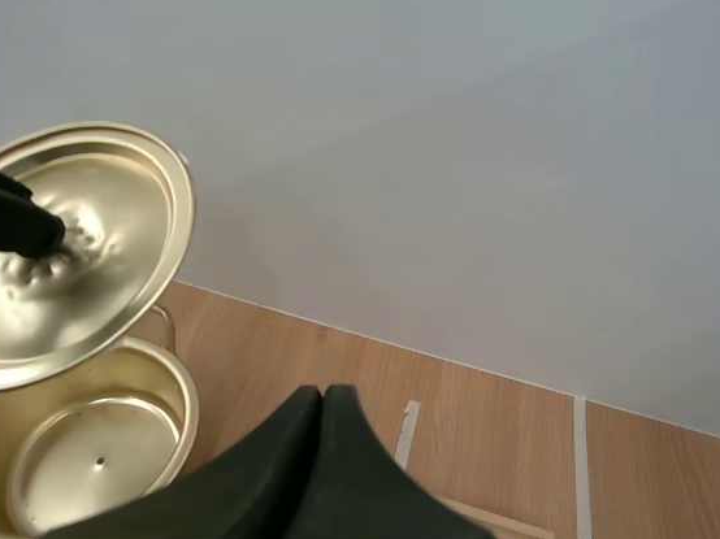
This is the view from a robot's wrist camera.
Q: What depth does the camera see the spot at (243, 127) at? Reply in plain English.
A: 390mm from the camera.
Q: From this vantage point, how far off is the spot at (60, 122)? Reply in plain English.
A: I'd say 446mm.
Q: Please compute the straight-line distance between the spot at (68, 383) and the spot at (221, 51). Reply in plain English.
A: Just about 298mm.
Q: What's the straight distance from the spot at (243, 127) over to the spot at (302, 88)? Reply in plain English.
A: That's roughly 65mm.
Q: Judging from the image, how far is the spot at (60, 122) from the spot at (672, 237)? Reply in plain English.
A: Looks like 503mm.
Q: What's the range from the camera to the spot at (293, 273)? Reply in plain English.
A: Around 499mm.
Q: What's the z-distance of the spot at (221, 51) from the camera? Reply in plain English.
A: 348mm.
